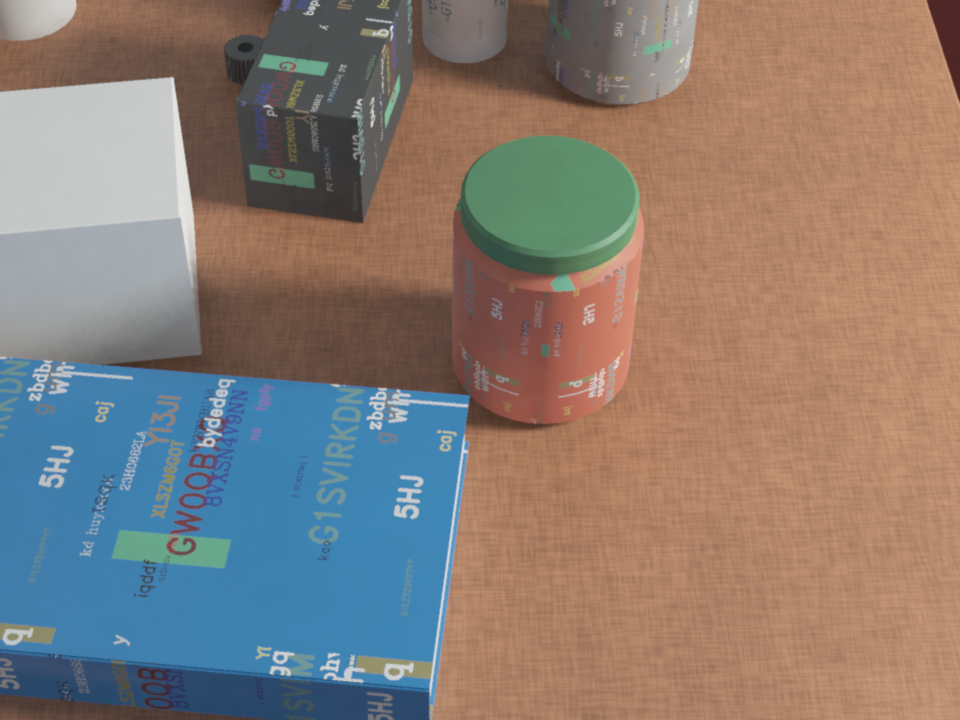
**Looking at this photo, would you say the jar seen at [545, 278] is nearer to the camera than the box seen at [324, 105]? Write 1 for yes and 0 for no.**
1

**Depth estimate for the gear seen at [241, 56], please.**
1.033m

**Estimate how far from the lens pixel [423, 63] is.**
1.060m

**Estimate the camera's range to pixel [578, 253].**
0.787m

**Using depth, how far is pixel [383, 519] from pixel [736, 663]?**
0.168m

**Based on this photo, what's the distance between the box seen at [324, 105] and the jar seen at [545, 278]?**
0.189m

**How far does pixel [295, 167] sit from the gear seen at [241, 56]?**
0.122m

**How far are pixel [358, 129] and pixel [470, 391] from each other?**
0.152m

